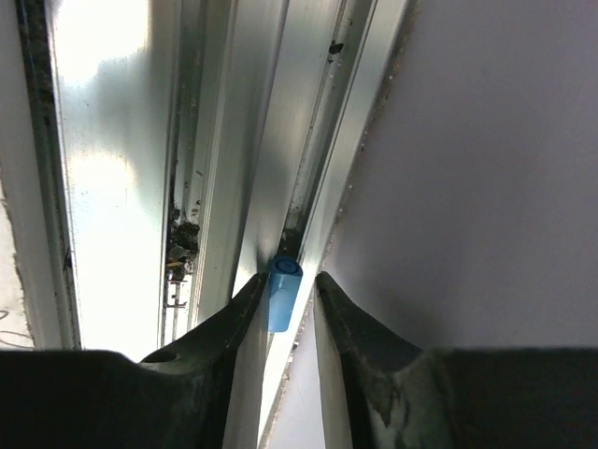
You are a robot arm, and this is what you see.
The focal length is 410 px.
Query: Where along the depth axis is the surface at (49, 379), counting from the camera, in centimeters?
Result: ~3.2 cm
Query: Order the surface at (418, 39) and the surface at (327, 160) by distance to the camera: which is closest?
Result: the surface at (418, 39)
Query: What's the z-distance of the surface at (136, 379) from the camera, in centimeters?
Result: ~3.5 cm
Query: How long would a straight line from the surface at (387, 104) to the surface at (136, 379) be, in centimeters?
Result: ~10.5 cm
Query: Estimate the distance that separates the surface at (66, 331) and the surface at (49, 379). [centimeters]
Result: ~8.7 cm
